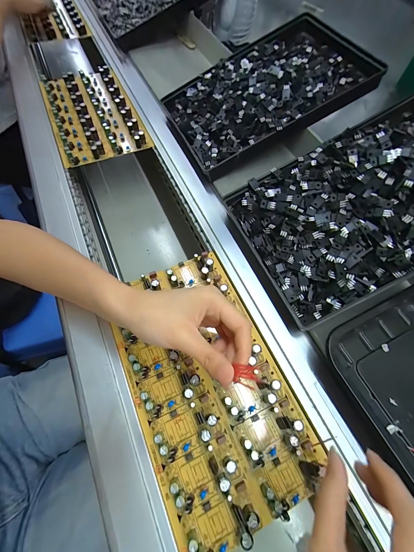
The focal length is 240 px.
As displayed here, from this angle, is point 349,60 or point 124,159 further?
point 124,159

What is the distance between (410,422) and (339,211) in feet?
0.724

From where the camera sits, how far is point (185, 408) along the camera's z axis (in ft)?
0.798

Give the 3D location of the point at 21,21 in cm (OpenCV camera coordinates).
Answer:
(-43.9, -60.0, 57.4)

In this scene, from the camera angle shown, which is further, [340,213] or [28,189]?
[28,189]

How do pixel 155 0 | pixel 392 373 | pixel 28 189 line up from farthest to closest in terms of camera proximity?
pixel 28 189 → pixel 155 0 → pixel 392 373

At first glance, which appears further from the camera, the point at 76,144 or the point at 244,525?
the point at 76,144

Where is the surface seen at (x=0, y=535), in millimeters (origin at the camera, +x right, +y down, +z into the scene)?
(-262, 329, 309)

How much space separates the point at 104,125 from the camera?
16.31 inches

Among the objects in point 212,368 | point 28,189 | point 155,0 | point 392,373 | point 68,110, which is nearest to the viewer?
point 212,368

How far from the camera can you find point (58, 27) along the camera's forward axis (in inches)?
22.54

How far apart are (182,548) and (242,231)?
304 mm

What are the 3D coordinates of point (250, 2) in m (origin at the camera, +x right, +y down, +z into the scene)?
(0.109, -0.680, 0.605)

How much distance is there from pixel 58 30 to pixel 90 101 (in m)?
0.298

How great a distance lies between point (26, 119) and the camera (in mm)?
653

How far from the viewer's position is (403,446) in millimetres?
222

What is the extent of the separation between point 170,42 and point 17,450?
0.841m

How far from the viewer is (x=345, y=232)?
0.268m

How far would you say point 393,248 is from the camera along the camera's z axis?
25.8cm

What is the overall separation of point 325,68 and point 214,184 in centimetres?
23.9

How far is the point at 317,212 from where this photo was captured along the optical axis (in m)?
0.282

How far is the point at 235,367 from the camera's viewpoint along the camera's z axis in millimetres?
176

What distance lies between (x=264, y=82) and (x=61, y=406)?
22.36 inches
